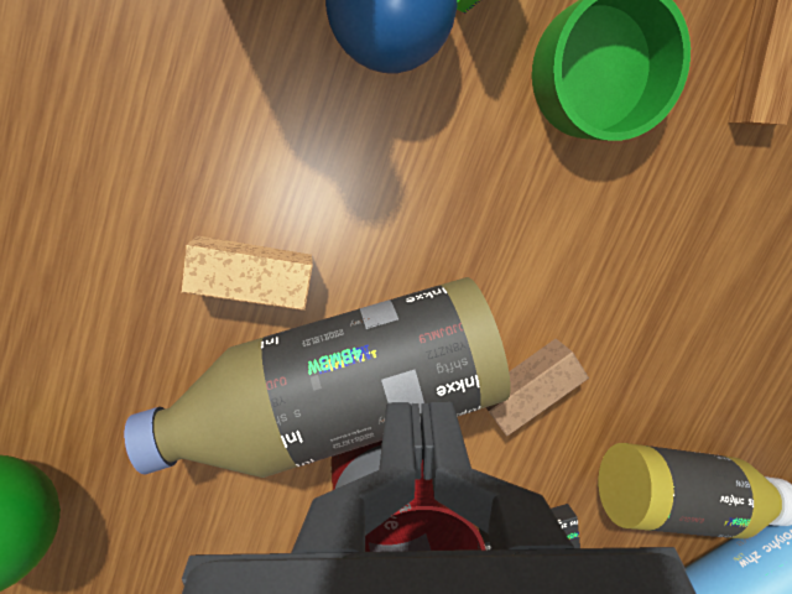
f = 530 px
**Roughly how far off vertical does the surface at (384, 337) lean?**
39 degrees

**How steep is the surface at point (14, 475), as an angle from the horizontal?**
89 degrees

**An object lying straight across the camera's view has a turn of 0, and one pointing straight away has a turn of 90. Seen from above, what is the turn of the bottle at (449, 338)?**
14 degrees

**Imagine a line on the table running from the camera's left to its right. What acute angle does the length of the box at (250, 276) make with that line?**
12 degrees

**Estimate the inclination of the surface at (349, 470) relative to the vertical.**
1 degree

